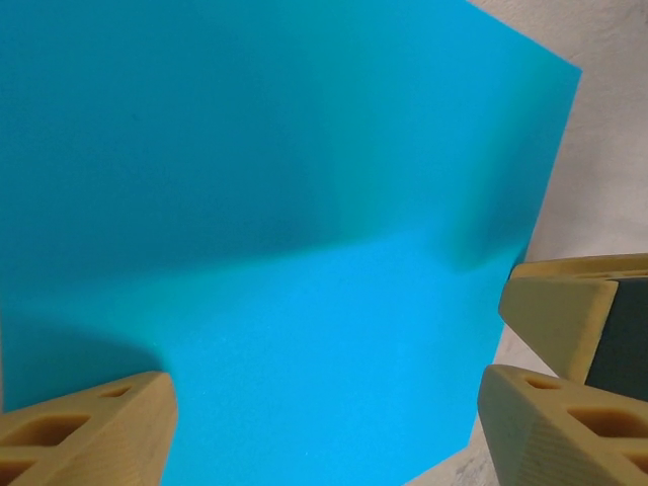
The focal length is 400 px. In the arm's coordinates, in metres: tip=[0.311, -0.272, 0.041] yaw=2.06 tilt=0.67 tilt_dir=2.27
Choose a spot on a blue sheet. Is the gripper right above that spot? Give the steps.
Blue sheet: pixel (268, 201)
Where the gripper would land: (271, 340)
Gap right in the picture ~ 0.000 m
Gap up in the picture ~ 0.041 m
Picture right, in the arm's axes = (cos(yaw), sin(yaw)) = (cos(2.06), sin(2.06)) = (-0.470, 0.883)
Picture up, in the arm's axes = (-sin(yaw), cos(yaw)) = (-0.883, -0.470)
Move = gap right * picture right + gap up * picture up = 0.000 * (-0.470, 0.883) + 0.041 * (-0.883, -0.470) = (-0.036, -0.019) m
Goal = tip + move = (0.311, -0.272) + (-0.036, -0.019) = (0.275, -0.291) m
Distance to move = sqrt((-0.036)**2 + (-0.019)**2) = 0.041 m
Lined up (within 0.02 m)? 0.041 >= 0.02, so no
